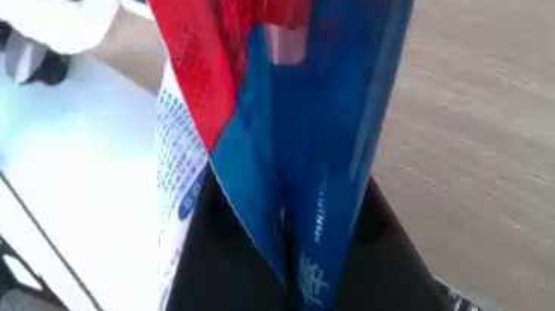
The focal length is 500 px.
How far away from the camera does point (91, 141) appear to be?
2.049 m

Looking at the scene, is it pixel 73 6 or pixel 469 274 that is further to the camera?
pixel 73 6

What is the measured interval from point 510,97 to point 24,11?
0.560 metres

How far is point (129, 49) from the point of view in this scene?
0.600 metres

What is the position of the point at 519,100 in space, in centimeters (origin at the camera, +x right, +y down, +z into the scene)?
(15.1, -3.5, 32.1)

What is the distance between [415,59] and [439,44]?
0.020 metres

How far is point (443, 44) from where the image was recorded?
1.136ft

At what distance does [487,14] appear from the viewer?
32.7 cm

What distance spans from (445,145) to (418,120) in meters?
0.026

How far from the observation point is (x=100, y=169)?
2.013 metres

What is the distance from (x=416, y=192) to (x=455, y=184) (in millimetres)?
29

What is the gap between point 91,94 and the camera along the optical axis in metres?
2.036

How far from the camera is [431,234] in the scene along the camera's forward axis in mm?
368

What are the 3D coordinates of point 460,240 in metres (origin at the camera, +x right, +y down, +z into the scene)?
(0.124, 0.057, 0.354)

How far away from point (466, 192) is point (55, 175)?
2.276 m

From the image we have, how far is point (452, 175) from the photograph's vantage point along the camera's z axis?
0.353m

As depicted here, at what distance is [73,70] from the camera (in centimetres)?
213.4

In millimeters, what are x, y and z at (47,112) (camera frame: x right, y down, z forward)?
(-1130, -212, 2315)
